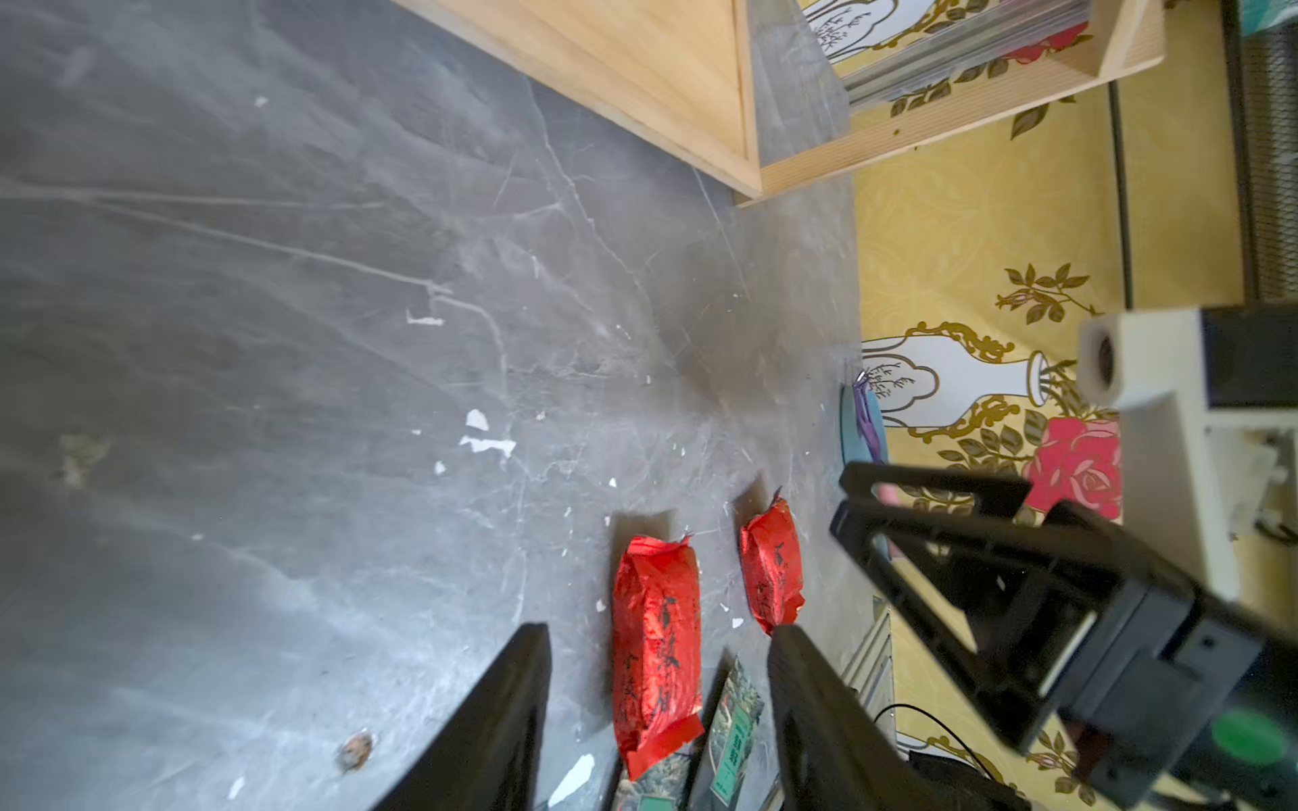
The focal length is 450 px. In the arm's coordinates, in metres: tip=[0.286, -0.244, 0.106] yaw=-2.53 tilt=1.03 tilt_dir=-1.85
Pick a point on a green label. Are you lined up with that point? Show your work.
Green label: at (741, 724)
Spot straight below the gripper: (420, 569)
Offset right in the picture ≈ 0.221 m
Offset up in the picture ≈ -0.141 m
Picture right, in the arm's axes = (cos(yaw), sin(yaw)) = (cos(-2.53), sin(-2.53)) = (-0.819, -0.574)
Picture up, in the arm's axes = (-sin(yaw), cos(yaw)) = (0.574, -0.819)
Move = offset right × picture right + offset up × picture up = 0.221 × (-0.819, -0.574) + (-0.141) × (0.574, -0.819) = (-0.262, -0.011) m
New position = tip + move = (0.286, -0.244) + (-0.262, -0.011) = (0.024, -0.255) m
Distance to move = √((-0.262)² + (-0.011)²) = 0.262 m
Lined up (within 0.02 m)? 0.262 ≥ 0.02, so no
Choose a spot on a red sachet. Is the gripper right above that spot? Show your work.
Red sachet: at (656, 589)
Spot straight below the gripper: (420, 569)
Offset right in the picture ≈ 0.102 m
Offset up in the picture ≈ -0.027 m
Picture right, in the arm's axes = (cos(yaw), sin(yaw)) = (cos(-2.53), sin(-2.53)) = (-0.819, -0.574)
Picture up, in the arm's axes = (-sin(yaw), cos(yaw)) = (0.574, -0.819)
Move = offset right × picture right + offset up × picture up = 0.102 × (-0.819, -0.574) + (-0.027) × (0.574, -0.819) = (-0.099, -0.036) m
New position = tip + move = (0.286, -0.244) + (-0.099, -0.036) = (0.187, -0.280) m
Distance to move = √((-0.099)² + (-0.036)²) = 0.105 m
Lined up (within 0.02 m)? 0.105 ≥ 0.02, so no
